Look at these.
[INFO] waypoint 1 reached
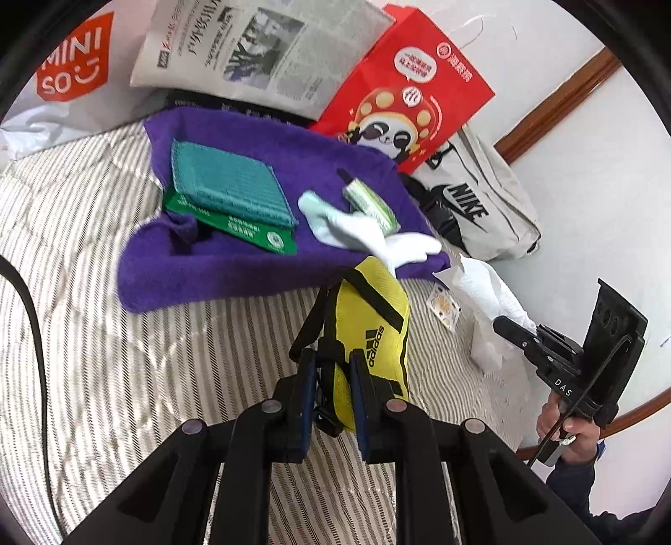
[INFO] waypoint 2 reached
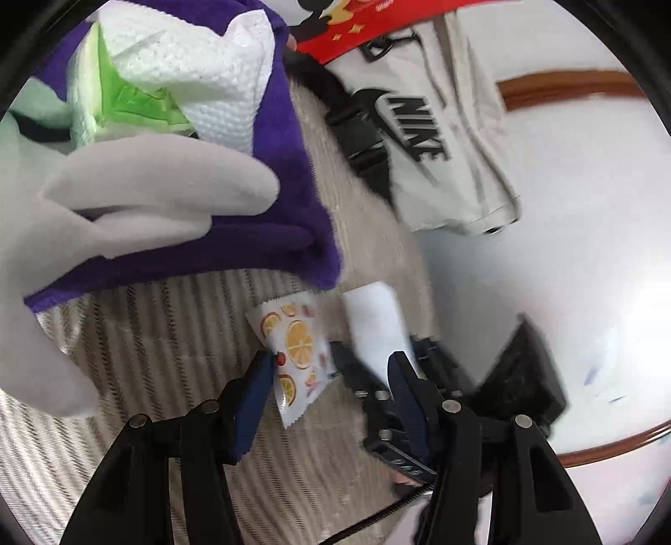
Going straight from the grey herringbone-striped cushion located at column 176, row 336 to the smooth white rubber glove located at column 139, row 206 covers 6.7 centimetres.
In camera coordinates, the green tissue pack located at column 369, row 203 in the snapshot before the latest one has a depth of 27.4 centimetres.
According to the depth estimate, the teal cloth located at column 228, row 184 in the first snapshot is 18.2 centimetres from the camera.
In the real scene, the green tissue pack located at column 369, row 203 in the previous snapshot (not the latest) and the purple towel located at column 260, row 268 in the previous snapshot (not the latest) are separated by 16.1 centimetres, point to point.
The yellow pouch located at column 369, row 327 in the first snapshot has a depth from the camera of 14.3 centimetres.
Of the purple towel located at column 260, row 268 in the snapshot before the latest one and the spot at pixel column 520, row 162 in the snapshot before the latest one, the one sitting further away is the spot at pixel column 520, row 162 in the snapshot before the latest one.
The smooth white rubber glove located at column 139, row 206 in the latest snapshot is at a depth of 4.7 centimetres.
